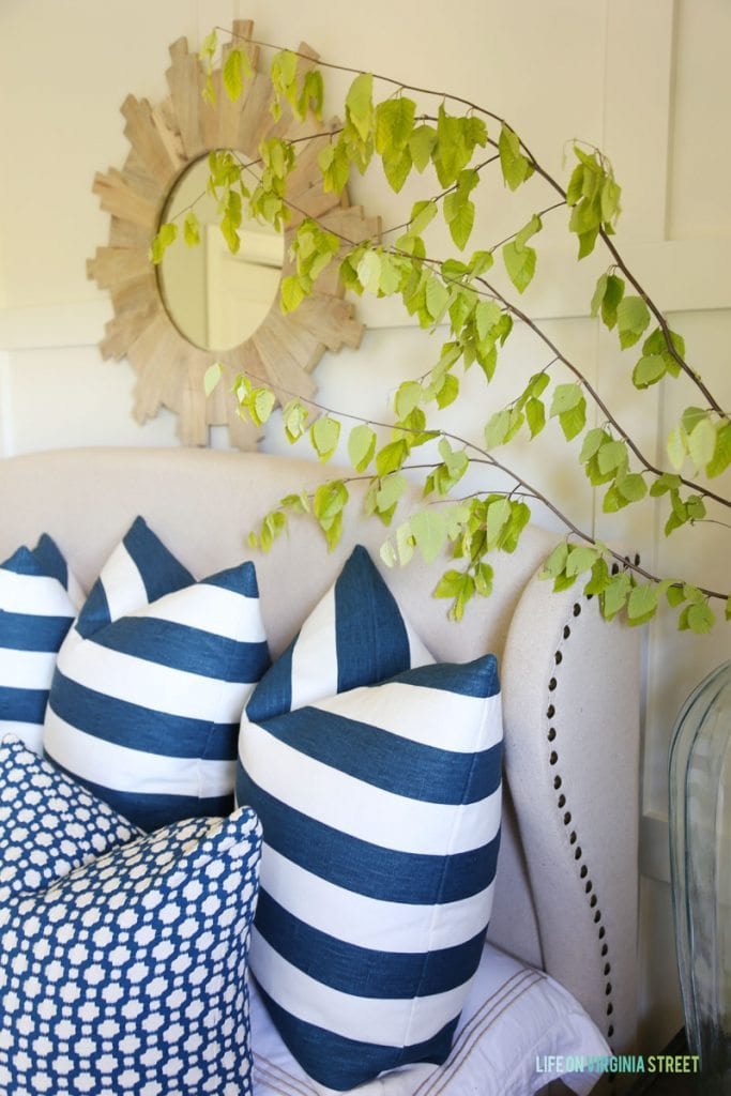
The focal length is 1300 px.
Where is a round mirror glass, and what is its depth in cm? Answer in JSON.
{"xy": [217, 273], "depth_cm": 209.6}
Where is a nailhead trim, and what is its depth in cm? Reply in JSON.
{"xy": [573, 832], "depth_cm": 155.3}
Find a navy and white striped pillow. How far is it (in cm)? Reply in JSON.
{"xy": [156, 684], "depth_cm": 165.6}
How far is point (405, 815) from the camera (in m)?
1.39
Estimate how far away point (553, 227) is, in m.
1.69
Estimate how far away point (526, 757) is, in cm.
152.0
